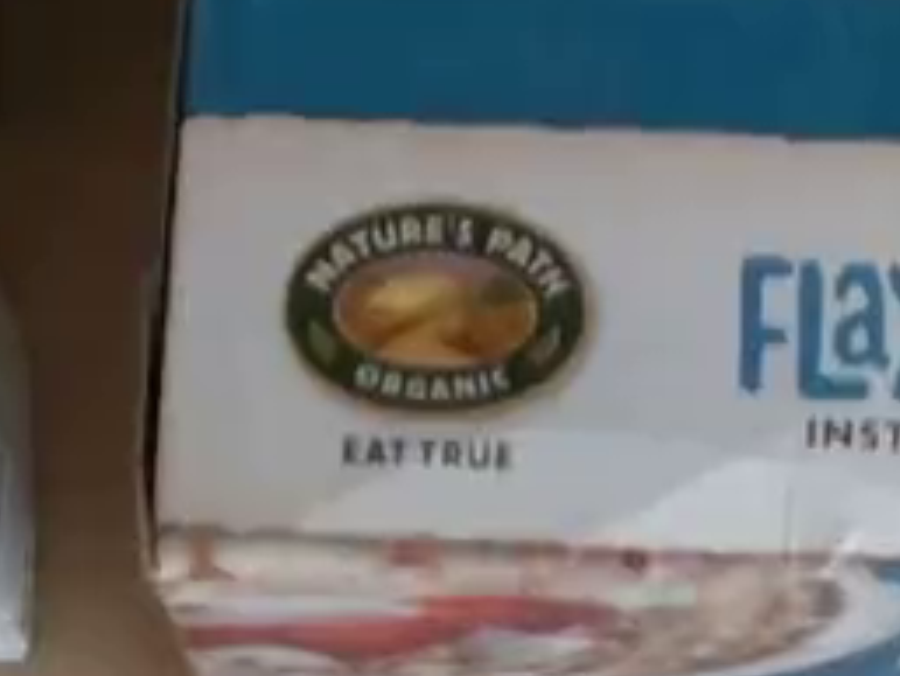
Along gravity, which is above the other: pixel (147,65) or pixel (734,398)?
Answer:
Pixel (734,398) is higher.
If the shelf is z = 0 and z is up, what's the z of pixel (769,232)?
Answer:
It's 207 mm up.
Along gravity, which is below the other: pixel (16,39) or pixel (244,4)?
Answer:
It's pixel (16,39).
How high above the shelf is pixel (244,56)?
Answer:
It's 204 mm up.
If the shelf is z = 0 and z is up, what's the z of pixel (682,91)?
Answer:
It's 206 mm up.
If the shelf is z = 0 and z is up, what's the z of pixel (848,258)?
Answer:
It's 207 mm up.
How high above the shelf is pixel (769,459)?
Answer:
Its height is 207 mm.
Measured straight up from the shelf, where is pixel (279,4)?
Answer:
Its height is 203 mm.
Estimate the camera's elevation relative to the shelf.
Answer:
The camera is at 406 mm.
